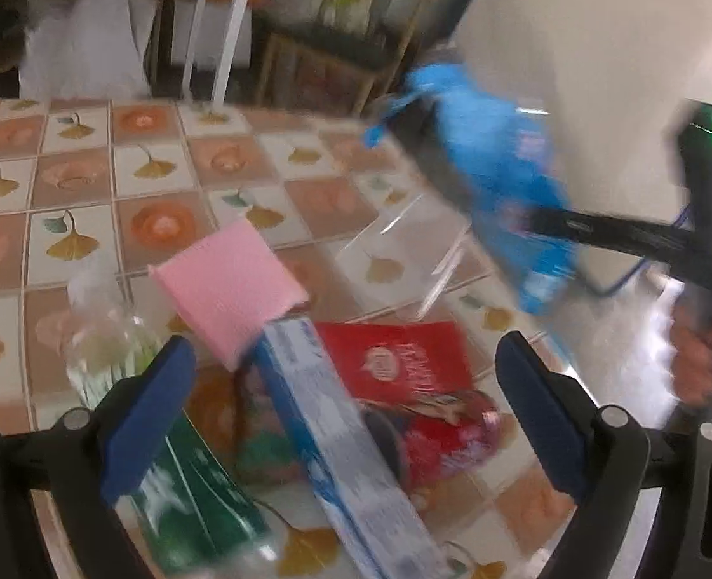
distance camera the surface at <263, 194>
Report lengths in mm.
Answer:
419 millimeters
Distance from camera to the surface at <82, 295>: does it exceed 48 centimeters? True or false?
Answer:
false
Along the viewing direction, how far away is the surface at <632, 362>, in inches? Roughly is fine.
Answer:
49 inches
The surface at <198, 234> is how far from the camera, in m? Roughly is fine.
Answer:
0.35 meters
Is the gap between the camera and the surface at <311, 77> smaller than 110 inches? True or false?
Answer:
true
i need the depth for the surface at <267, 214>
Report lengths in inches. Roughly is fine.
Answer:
16 inches
